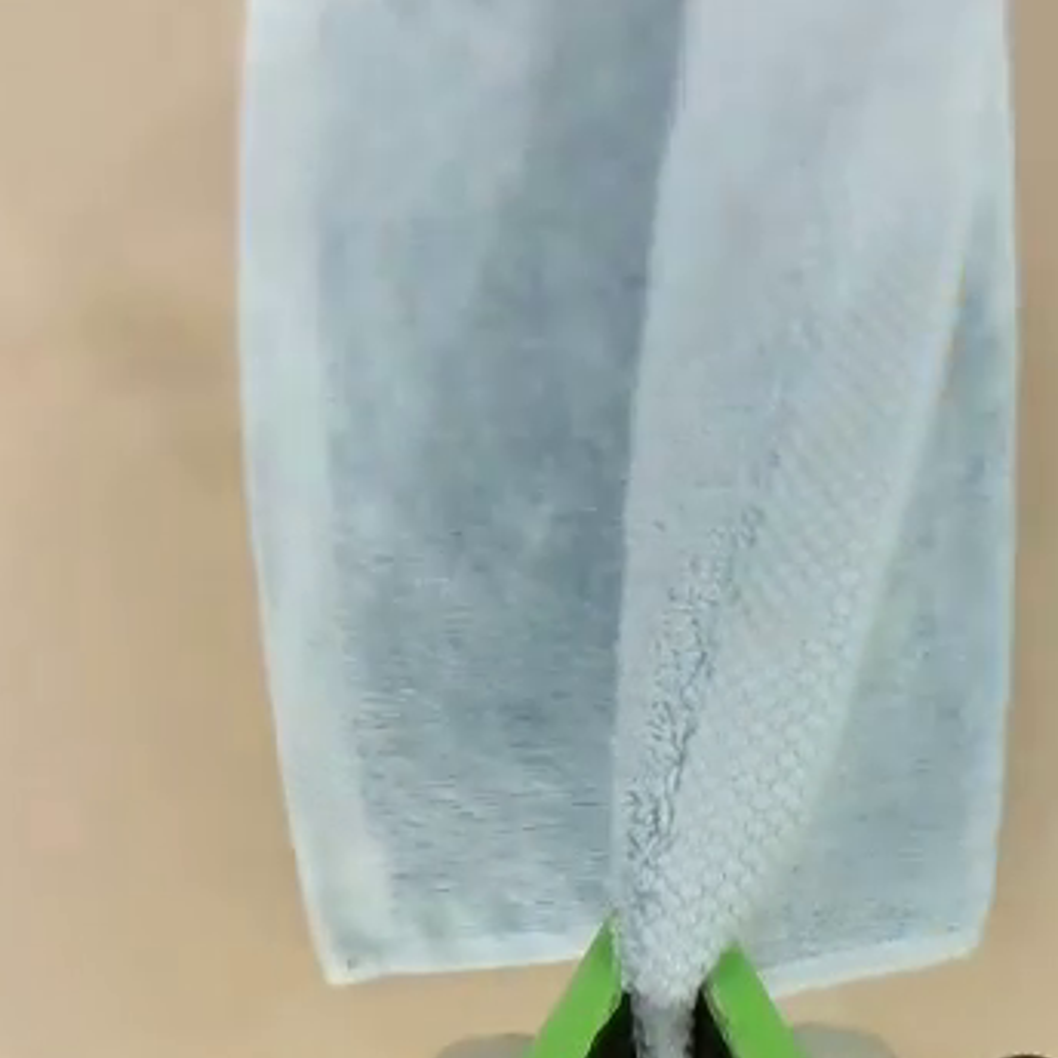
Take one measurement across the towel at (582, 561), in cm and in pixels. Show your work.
Physical span ≈ 17.5 cm
Endpoints: (256, 561), (1010, 561)
Apparent span = 1010 - 256 = 754 px
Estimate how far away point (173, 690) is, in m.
0.25
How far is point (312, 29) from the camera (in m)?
0.22
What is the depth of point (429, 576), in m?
0.25
